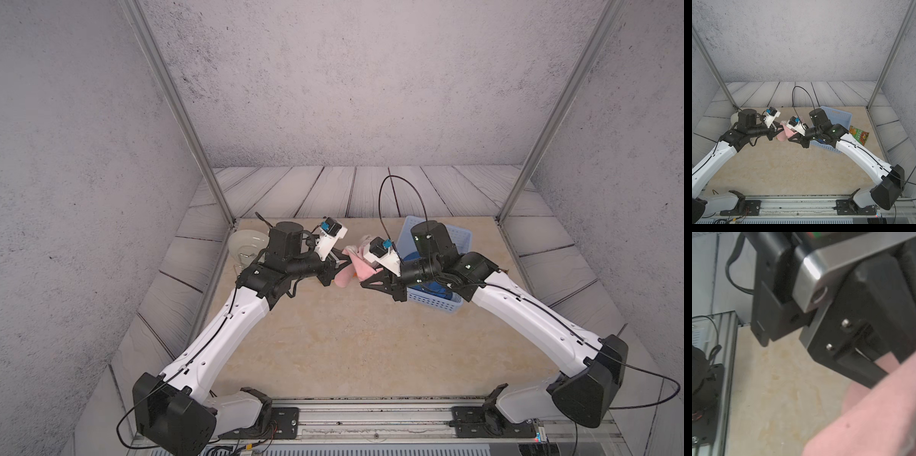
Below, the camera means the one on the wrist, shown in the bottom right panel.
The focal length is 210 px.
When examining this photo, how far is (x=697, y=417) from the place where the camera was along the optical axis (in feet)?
1.433

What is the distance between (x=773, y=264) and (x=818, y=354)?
0.058 metres

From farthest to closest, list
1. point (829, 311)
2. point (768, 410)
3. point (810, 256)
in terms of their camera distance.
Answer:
point (768, 410) → point (829, 311) → point (810, 256)

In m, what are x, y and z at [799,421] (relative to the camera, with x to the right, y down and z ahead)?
(-0.008, 0.151, 0.422)

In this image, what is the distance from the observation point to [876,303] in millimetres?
86

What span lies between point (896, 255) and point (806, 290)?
0.045m

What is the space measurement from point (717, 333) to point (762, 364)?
173 millimetres

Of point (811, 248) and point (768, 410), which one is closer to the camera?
point (811, 248)

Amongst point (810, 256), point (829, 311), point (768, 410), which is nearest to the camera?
point (810, 256)

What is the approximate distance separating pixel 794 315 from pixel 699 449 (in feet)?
1.372

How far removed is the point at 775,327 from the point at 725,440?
0.396m

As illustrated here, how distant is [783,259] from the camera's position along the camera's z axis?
0.276 feet

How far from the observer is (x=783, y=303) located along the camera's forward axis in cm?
9.6

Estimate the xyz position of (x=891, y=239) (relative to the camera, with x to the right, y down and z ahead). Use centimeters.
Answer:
(3.7, -4.0, 9.3)

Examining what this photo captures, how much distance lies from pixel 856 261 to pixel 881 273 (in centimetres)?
1.1

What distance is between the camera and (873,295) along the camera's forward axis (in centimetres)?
8.5

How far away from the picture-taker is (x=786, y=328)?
0.111m

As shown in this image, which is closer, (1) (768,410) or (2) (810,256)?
(2) (810,256)

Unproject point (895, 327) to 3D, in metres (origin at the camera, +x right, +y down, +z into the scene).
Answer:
(0.037, -0.006, 0.085)

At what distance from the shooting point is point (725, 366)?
529 mm

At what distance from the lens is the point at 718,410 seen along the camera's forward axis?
45.0cm

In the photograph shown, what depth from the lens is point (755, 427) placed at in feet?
1.397
